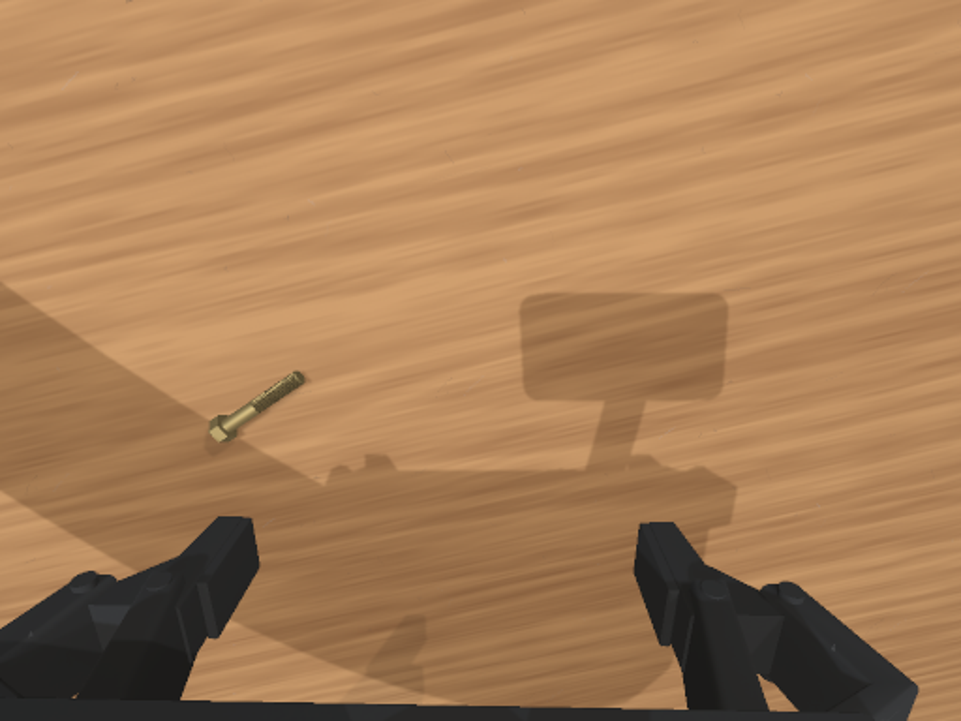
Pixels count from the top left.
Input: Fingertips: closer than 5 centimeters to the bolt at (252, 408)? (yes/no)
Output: no
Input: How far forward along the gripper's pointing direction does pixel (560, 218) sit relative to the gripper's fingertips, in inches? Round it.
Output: 3 inches
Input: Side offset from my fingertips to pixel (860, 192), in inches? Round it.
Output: right 6 inches
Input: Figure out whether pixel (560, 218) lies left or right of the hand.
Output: right
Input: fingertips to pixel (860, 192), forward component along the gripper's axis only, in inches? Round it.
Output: 4 inches
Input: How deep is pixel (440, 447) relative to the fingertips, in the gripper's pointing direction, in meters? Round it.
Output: 0.08 meters
